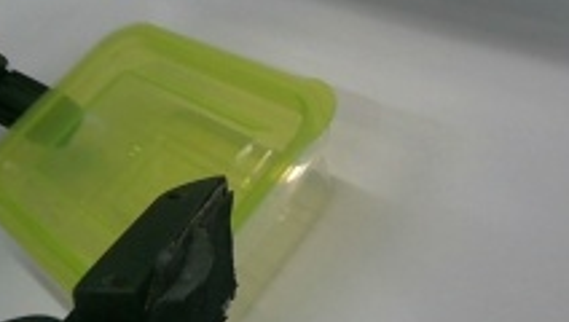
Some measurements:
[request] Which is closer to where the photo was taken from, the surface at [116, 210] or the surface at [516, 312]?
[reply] surface at [516, 312]
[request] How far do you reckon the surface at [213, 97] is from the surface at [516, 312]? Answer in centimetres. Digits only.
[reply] 15.4
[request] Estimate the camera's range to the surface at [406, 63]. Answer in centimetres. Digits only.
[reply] 27.8
